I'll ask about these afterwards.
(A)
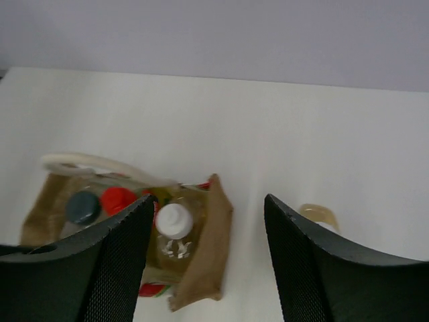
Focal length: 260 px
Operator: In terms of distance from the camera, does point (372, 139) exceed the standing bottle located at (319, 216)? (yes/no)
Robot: Yes.
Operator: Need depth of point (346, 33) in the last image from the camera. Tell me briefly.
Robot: 395 millimeters or so.
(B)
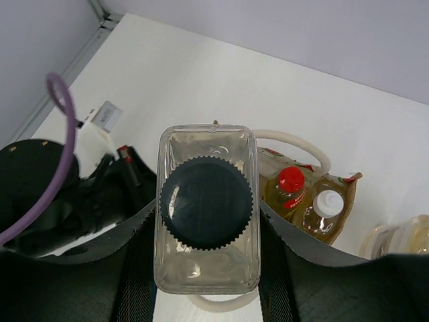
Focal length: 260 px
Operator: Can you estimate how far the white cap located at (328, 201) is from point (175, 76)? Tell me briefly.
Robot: ~457 millimeters
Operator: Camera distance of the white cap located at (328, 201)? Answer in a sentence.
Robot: The white cap located at (328, 201) sits about 299 millimeters away.
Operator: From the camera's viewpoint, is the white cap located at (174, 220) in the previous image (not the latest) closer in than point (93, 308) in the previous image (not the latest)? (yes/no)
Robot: No.
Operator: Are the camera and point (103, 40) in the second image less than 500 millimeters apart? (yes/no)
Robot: No.
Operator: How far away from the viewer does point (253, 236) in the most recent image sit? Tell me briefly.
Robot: Roughly 106 millimeters.
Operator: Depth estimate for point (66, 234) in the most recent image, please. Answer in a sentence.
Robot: It's about 250 millimeters away.
